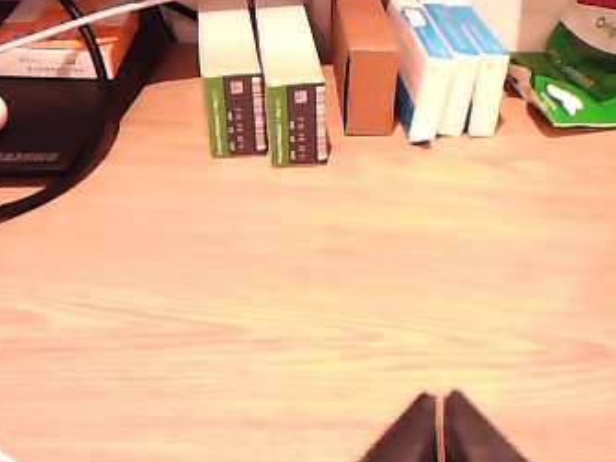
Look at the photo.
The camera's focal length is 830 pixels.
depth diff the surface at <250, 83> - the surface at <313, 254>: 0.062 m
camera range to the desk @ <365, 282>: 0.374 m
range the surface at <250, 83> to the desk @ <365, 282>: 0.143 m
more distant of the surface at <482, 391> / the surface at <89, 254>: the surface at <89, 254>
